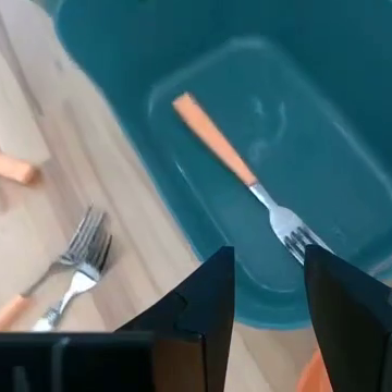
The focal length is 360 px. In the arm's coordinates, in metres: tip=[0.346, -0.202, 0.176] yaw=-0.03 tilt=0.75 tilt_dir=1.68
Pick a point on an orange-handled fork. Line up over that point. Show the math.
Orange-handled fork: pixel (242, 173)
Going straight down, the gripper lands at: (281, 305)
Offset right in the image ≈ -0.029 m
Offset up in the image ≈ 0.108 m
Image right, in the arm's axes = (cos(yaw), sin(yaw)) = (cos(-0.03), sin(-0.03)) = (1.000, -0.030)
Image up, in the arm's axes = (-sin(yaw), cos(yaw)) = (0.030, 1.000)
Move = offset right · image right + offset up · image up = -0.029 · (1.000, -0.030) + 0.108 · (0.030, 1.000) = (-0.026, 0.109) m
Target = tip + move = (0.346, -0.202) + (-0.026, 0.109) = (0.320, -0.093) m
Length of the move = √((-0.026)² + 0.109²) = 0.112 m
Lined up before moving (within 0.02 m)? 0.112 ≥ 0.02, so no
